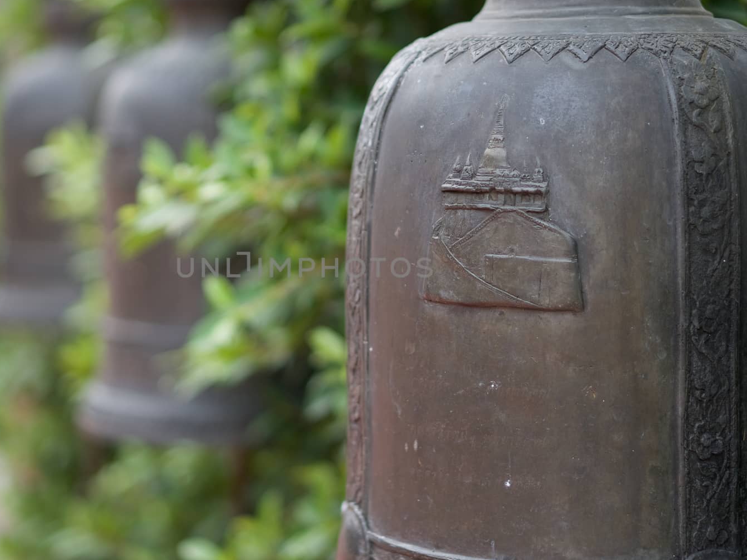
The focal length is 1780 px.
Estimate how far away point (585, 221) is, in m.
1.584
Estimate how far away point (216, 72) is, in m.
2.435
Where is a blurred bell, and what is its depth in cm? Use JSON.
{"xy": [24, 191], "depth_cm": 317.6}
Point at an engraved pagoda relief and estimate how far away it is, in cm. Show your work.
Position in the image: (500, 237)
Endpoints: (504, 95), (523, 307)
Apparent span = √((523 - 504)² + (307 - 95)²) = 213 px
Real span ≈ 19.1 cm
Distance from the camera = focal length × real span / apparent span = 1780 × 19.1 / 213 = 159.6 cm
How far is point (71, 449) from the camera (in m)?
3.890
